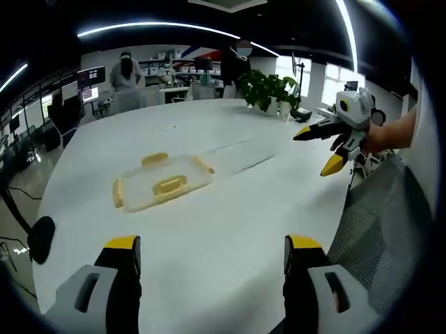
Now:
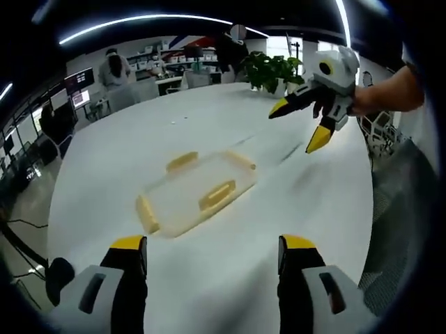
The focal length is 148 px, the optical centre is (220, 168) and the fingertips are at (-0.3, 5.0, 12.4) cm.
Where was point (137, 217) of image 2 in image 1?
[111, 195]
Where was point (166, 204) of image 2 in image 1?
[134, 188]
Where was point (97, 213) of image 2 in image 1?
[83, 190]
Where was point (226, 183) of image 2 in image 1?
[178, 176]
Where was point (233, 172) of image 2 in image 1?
[192, 173]
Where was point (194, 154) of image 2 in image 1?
[164, 155]
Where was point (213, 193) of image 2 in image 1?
[165, 183]
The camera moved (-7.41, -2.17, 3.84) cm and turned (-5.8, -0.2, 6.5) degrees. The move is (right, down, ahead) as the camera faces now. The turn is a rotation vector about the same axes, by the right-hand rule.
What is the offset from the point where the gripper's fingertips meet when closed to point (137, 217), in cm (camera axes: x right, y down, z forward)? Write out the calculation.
Match in image 1: (111, 195)
Lens distortion: too large to triangulate
Estimated depth: about 18.4 cm
Right of the camera: about -12.1 cm
Down from the camera: about 7.2 cm
Offset = (right, down, depth) - fingertips = (-12.1, 7.2, 18.4) - (-0.3, 5.0, 12.4) = (-11.8, 2.2, 6.0) cm
If I closed now, would that point be between the fingertips? no
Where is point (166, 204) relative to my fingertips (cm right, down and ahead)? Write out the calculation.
Match in image 1: (134, 188)
Lens distortion: too large to triangulate
Estimated depth: about 20.4 cm
Right of the camera: about -7.9 cm
Down from the camera: about 5.2 cm
Offset = (right, down, depth) - fingertips = (-7.9, 5.2, 20.4) - (-0.3, 5.0, 12.4) = (-7.6, 0.2, 8.0) cm
If I closed now, would that point be between the fingertips? no
